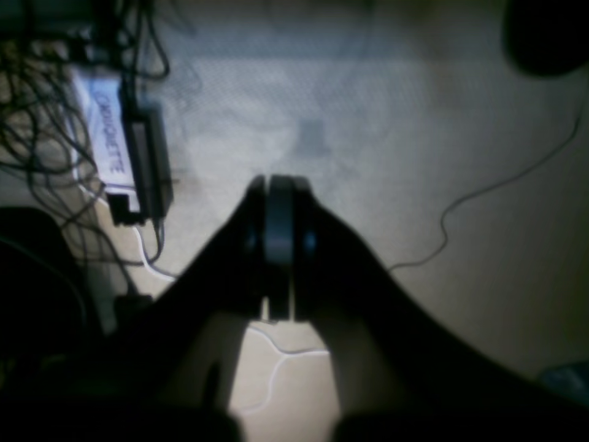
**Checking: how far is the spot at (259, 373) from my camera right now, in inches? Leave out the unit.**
15.4

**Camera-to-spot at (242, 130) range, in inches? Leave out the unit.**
11.0

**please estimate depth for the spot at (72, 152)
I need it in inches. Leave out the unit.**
10.8

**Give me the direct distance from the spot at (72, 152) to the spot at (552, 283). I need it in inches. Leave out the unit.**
20.1

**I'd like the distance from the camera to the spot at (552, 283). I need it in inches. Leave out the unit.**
15.4

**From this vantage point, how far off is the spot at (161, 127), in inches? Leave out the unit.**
10.7

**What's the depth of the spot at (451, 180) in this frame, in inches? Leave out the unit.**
12.4

